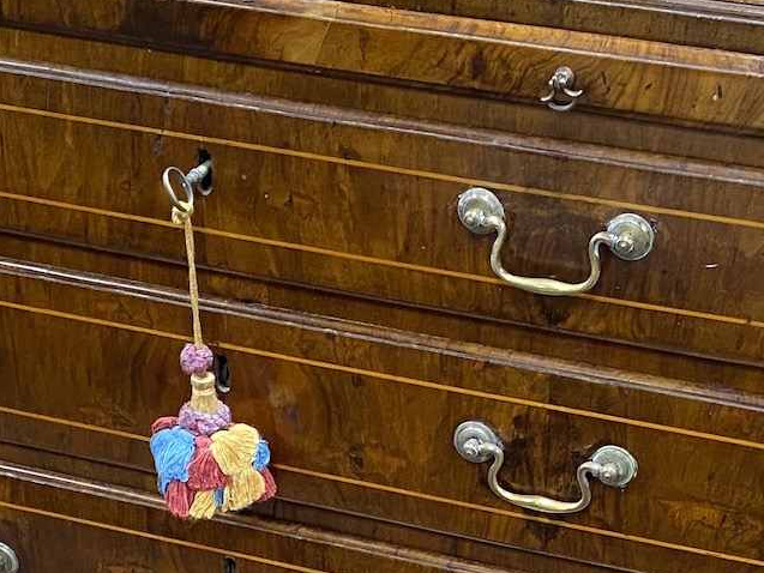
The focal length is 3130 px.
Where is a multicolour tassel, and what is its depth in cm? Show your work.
Location: (204, 420)
Endpoints: (181, 170), (215, 513)
Span in the image = sqrt((215 - 181)^2 + (513 - 170)^2) = 345 px
Physical span: about 17.3 cm
Distance = focal length * physical span / span in the image = 3130 * 17.3 / 345 = 157.0 cm
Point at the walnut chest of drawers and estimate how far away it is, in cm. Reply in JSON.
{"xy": [441, 367], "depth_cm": 153.9}
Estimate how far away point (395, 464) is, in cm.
158.1
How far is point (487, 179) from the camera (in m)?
1.479
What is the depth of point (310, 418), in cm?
158.9
